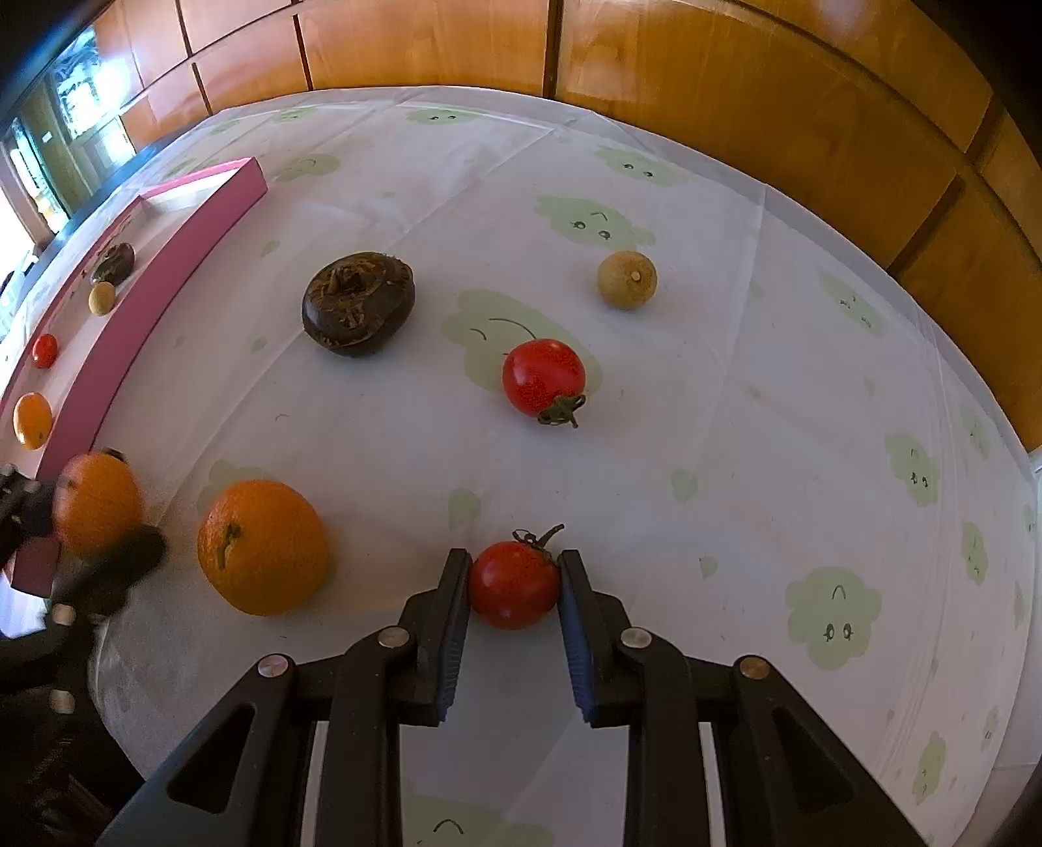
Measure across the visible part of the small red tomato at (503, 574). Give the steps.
Actual span ~ 2.4 cm
Edge pixels: (470, 572), (558, 579)
Span in pixels = sqrt((558 - 470)**2 + (579 - 572)**2) = 88 px
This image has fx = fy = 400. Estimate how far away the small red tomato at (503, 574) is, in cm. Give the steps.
Distance = focal length * actual span / span in pixels = 400 * 2.4 / 88 = 10.9 cm
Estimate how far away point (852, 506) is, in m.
0.135
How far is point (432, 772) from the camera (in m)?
0.094
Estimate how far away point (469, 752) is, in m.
0.098
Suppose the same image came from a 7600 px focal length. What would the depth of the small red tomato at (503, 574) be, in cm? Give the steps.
Distance = focal length * actual span / span in pixels = 7600 * 2.4 / 88 = 207.3 cm
